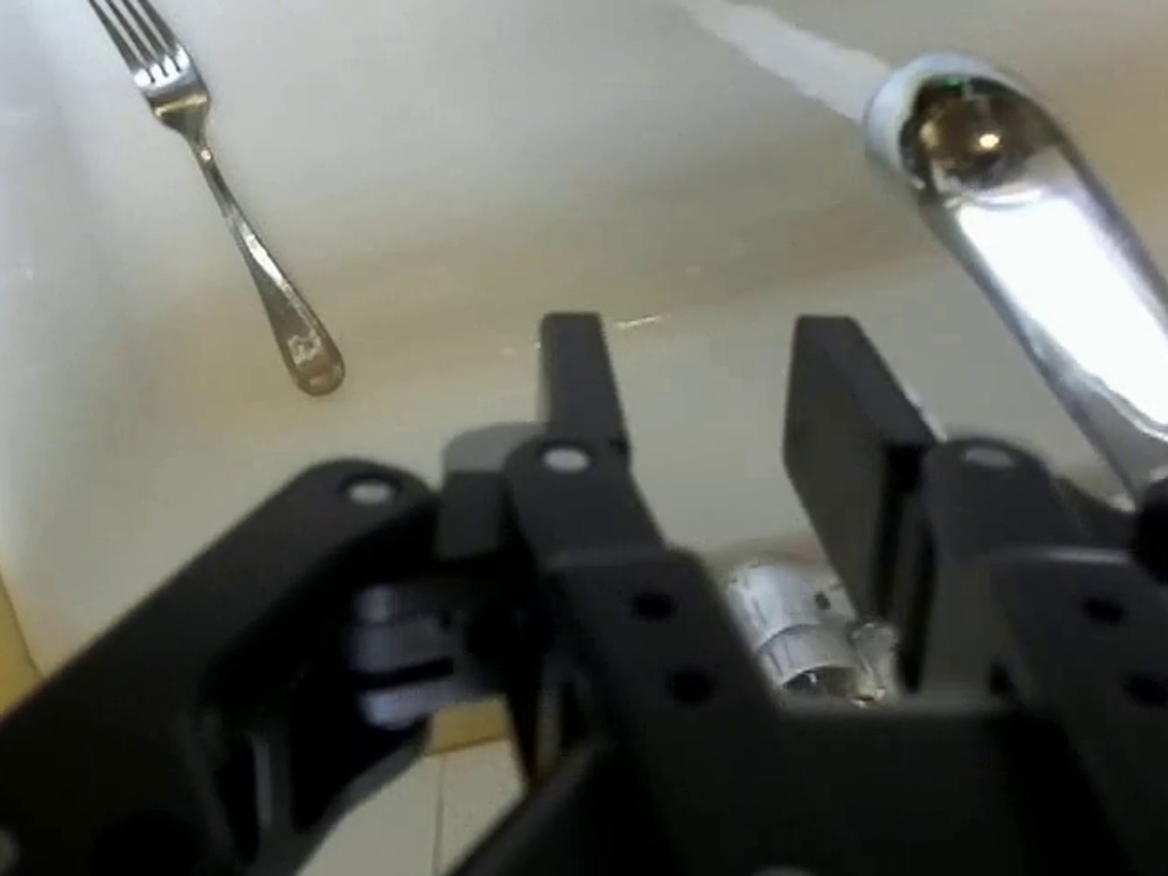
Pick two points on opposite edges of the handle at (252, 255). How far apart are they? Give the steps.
Real span ~ 12.8 cm
Edges: (196, 156), (331, 393)
Span in pixels = sqrt((331 - 196)**2 + (393 - 156)**2) = 273 px
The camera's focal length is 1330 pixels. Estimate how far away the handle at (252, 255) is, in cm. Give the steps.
Distance = focal length * real span / span in pixels = 1330 * 12.8 / 273 = 62.4 cm
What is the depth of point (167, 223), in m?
0.617
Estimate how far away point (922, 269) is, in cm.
61.8
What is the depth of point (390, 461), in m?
0.641
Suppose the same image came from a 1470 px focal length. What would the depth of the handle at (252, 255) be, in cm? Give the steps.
Distance = focal length * real span / span in pixels = 1470 * 12.8 / 273 = 68.9 cm
